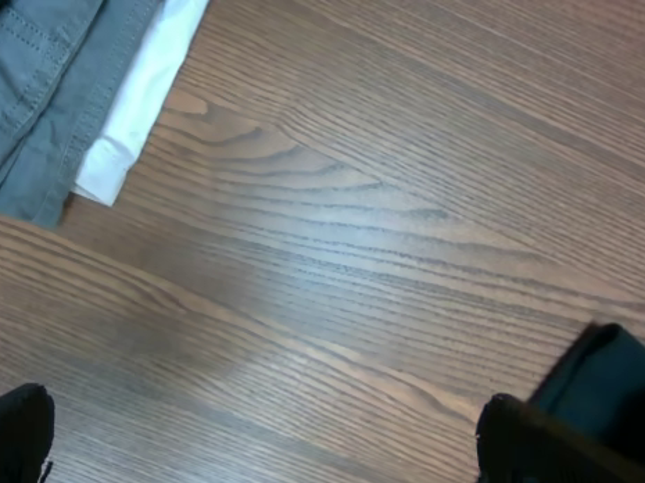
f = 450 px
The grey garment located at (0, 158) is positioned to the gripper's left.
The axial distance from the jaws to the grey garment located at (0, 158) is 6.5 inches.
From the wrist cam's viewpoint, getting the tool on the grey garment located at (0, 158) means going up.
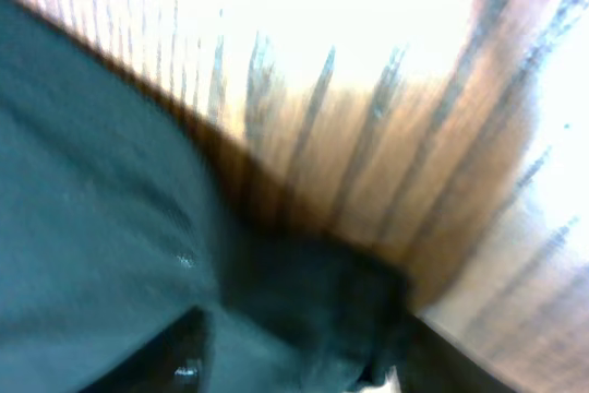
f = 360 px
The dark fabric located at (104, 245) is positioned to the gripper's left.
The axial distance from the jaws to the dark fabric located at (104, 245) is 0.9 inches.
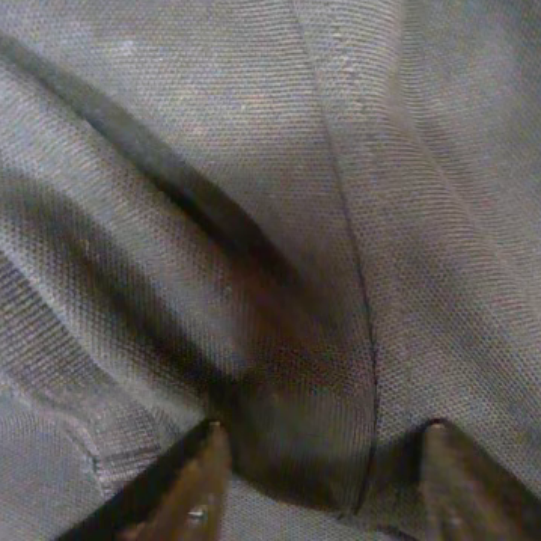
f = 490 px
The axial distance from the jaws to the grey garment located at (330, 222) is 0.6 inches.
